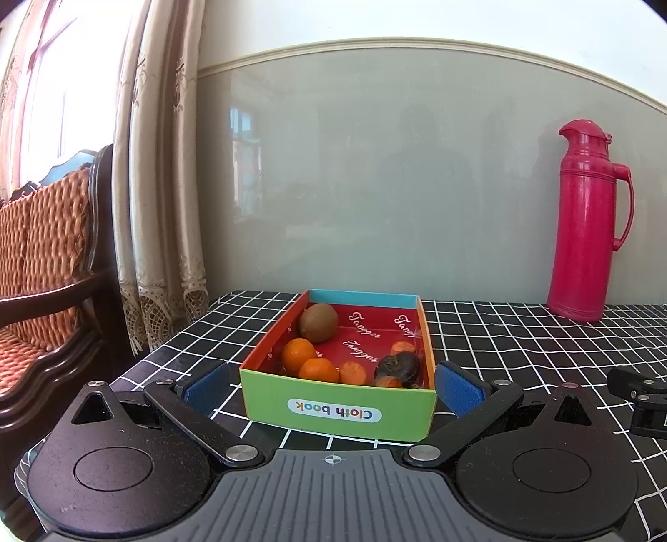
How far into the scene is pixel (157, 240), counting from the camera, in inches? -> 23.1 inches.
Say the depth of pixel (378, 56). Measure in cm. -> 51.6 centimeters.
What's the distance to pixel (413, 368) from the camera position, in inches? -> 12.1 inches.
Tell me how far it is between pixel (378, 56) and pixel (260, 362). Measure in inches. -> 24.6 inches.
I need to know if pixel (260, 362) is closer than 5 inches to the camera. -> Nope.
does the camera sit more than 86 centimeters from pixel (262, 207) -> Nope.
